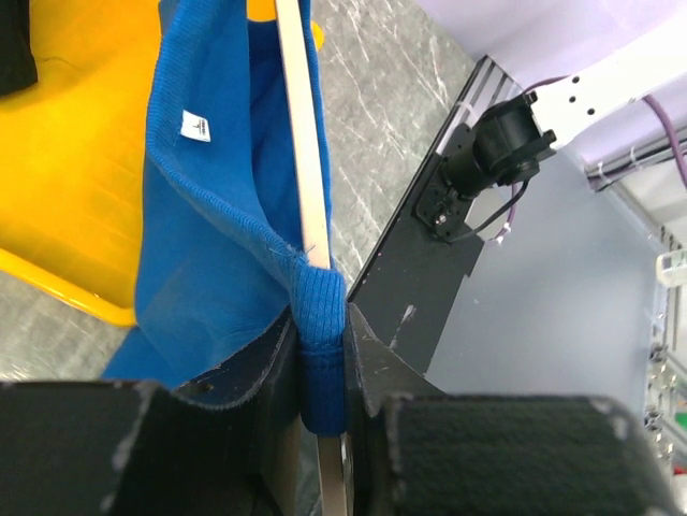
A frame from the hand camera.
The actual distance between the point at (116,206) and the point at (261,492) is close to 35.4 cm.
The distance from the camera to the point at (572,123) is 42.2 cm.
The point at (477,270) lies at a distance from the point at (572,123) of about 20.7 cm.
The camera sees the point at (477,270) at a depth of 55.0 cm.
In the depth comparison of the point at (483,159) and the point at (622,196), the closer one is the point at (483,159).
